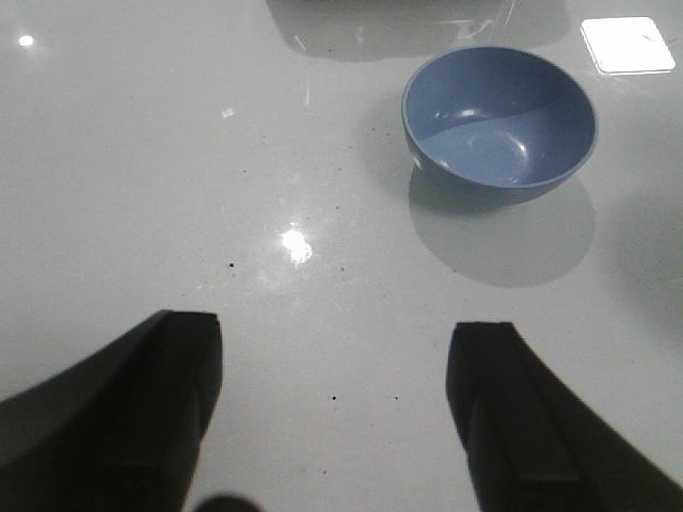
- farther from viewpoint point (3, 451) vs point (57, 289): point (57, 289)
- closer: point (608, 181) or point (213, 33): point (608, 181)
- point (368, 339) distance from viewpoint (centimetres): 33.8
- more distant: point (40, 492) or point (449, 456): point (449, 456)
